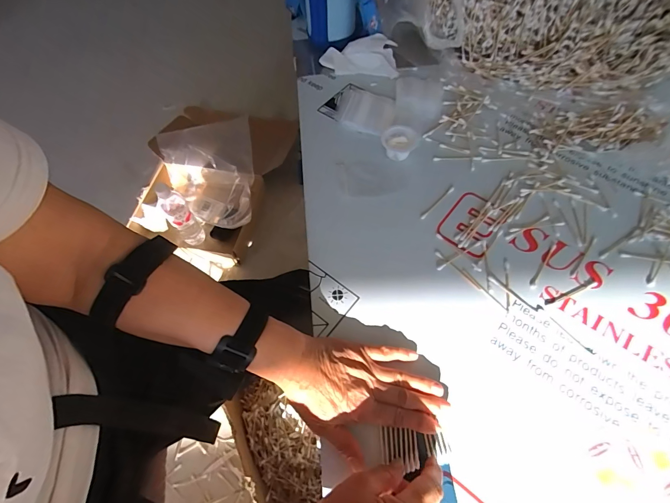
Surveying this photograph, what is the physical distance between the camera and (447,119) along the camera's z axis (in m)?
0.539

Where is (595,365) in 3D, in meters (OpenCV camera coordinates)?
(0.284, 0.124, 0.366)

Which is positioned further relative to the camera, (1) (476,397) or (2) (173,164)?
(2) (173,164)

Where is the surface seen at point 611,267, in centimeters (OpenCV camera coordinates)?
(34.4, 2.0, 41.7)

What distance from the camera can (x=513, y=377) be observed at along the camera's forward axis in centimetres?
36.5

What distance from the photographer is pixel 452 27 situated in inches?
22.44

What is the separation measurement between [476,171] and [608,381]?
0.988 ft

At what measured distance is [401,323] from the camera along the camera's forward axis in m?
0.396

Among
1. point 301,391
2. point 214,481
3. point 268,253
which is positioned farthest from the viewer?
point 268,253

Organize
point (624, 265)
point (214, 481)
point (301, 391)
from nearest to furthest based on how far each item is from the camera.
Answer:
point (301, 391) < point (624, 265) < point (214, 481)

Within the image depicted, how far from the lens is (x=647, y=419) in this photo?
1.111ft

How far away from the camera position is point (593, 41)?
54.8cm

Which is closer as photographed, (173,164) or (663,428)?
(663,428)

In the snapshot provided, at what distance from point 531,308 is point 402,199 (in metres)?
0.211

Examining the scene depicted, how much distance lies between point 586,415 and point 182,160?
107.7cm

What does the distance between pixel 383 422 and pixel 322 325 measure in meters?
0.122

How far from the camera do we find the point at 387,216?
1.524 ft

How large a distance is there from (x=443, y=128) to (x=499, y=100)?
0.371 feet

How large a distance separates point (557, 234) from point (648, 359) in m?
0.166

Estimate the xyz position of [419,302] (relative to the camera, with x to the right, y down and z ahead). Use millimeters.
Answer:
(102, 61, 407)

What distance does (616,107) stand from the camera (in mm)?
522

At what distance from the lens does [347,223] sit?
46.4 cm

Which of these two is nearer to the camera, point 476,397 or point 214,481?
point 476,397
